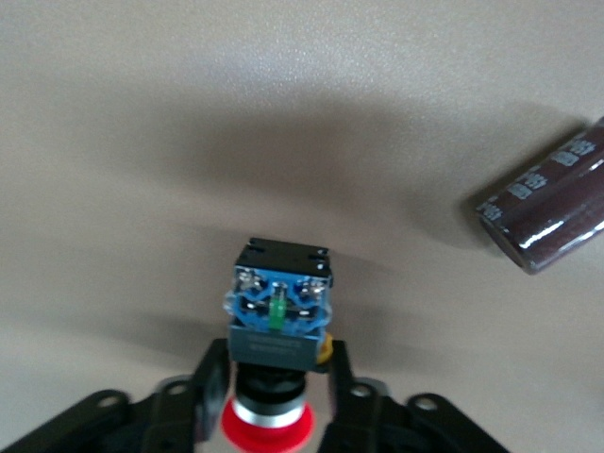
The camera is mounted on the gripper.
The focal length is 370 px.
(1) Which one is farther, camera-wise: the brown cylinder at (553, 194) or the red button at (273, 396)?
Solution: The red button
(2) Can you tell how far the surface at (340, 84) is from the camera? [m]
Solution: ~0.127 m
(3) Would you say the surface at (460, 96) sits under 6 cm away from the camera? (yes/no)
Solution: No
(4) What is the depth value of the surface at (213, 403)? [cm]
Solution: ~13.7 cm
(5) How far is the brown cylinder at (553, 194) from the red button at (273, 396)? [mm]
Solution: ~118 mm
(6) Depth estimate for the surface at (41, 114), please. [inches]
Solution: ~5.3 in
